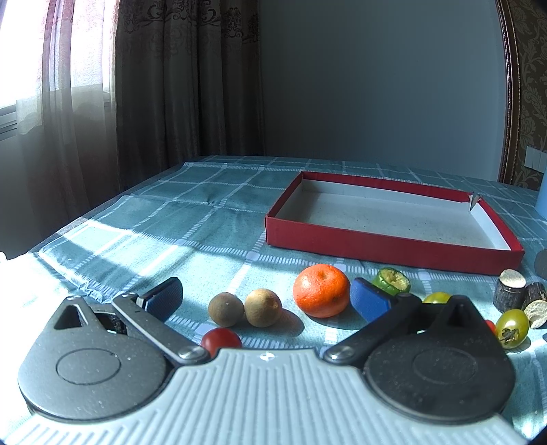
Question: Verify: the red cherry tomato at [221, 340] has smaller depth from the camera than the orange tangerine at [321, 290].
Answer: Yep.

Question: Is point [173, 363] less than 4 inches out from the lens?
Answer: Yep.

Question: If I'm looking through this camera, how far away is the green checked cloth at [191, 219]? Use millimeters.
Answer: The depth of the green checked cloth at [191, 219] is 339 millimeters.

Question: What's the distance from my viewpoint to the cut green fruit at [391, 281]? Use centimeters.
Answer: Relative to the camera, the cut green fruit at [391, 281] sits at a depth of 17.9 centimeters.

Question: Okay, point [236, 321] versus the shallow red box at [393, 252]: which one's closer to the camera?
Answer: Comparing point [236, 321] with the shallow red box at [393, 252], the nearer to the camera is point [236, 321].

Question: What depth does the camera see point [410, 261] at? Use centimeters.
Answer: The camera sees point [410, 261] at a depth of 22.6 centimeters.

